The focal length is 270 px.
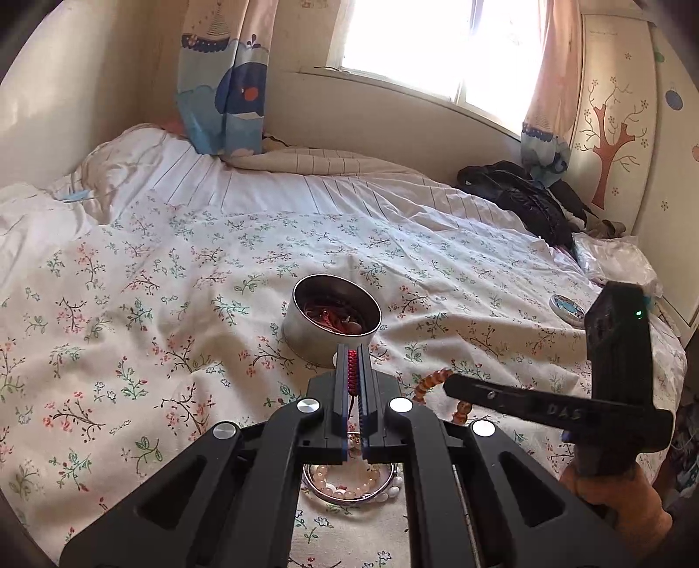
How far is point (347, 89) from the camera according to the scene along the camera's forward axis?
90.5 cm

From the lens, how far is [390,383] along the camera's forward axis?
0.095m

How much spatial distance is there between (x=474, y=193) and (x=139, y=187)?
1.105 meters

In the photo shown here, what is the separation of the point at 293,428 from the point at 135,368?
243 millimetres

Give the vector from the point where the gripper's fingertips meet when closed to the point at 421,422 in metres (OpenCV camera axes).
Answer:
(0.022, 0.005, -0.061)

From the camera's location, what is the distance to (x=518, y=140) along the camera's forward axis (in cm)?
109.9

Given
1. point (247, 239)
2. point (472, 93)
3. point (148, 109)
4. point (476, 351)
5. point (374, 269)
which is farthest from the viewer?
point (472, 93)

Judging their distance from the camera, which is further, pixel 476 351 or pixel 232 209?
pixel 232 209

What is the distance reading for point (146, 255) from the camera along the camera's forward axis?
13.74 inches

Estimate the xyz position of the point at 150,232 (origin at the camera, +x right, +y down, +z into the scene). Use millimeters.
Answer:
(-383, -101, 415)

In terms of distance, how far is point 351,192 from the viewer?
0.763 m

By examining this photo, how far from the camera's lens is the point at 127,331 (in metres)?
0.218

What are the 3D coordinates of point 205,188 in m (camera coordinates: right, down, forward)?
(-0.368, -0.251, 0.603)

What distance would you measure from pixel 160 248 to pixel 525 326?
1.794 ft

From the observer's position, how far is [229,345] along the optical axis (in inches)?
9.30

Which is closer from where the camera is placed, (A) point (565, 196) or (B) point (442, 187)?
(B) point (442, 187)

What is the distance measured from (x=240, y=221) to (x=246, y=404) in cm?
39.7

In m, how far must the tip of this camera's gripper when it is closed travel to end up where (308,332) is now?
0.123

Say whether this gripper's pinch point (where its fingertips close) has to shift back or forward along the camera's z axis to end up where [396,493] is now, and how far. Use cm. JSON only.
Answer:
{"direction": "forward", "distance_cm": 2.5}

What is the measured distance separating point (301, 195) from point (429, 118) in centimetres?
78.9

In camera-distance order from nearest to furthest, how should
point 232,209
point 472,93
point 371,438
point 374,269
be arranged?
point 371,438 < point 374,269 < point 232,209 < point 472,93

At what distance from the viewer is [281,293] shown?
0.330 meters

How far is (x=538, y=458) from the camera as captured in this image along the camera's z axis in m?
0.164

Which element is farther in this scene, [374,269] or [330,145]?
[330,145]

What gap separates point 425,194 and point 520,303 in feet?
1.800

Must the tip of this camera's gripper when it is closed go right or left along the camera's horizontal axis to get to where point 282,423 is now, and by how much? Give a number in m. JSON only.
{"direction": "left", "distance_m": 0.019}

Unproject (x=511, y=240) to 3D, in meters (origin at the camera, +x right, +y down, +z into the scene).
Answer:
(0.513, -0.137, 0.721)
